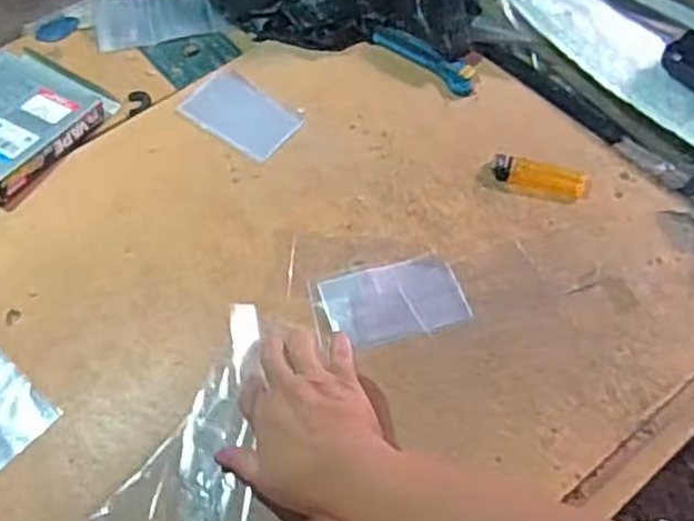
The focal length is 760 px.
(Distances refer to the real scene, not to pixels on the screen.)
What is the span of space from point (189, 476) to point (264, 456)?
6.5 cm

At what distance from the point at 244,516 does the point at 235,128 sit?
365mm

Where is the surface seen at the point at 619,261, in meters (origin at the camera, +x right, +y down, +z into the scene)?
(0.222, 0.000, 0.657)

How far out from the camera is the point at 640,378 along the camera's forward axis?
1.965 feet

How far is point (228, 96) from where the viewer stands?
0.75 meters

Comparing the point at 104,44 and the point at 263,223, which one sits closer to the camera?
the point at 263,223

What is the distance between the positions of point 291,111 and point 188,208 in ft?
0.49

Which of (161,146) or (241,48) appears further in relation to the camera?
(241,48)

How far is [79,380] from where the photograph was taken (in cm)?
58.3

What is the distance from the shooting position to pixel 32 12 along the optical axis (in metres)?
0.80

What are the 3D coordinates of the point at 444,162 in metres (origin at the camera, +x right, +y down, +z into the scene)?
(0.087, -0.091, 0.715)

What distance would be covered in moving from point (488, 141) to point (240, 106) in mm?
240

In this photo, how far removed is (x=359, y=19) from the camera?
2.610 feet

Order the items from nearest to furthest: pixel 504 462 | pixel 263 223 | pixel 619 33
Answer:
1. pixel 504 462
2. pixel 263 223
3. pixel 619 33

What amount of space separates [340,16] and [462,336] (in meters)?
0.38

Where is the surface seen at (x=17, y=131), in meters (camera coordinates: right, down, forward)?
(-0.316, -0.123, 0.694)

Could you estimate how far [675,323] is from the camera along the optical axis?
2.051 ft

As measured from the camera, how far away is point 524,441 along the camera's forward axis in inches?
22.31

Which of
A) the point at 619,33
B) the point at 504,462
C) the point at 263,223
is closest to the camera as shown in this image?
the point at 504,462

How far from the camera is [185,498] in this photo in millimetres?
535

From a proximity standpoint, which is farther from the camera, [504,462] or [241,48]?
[241,48]

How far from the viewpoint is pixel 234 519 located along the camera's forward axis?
20.85 inches

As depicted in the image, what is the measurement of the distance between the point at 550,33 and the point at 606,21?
5.4 cm
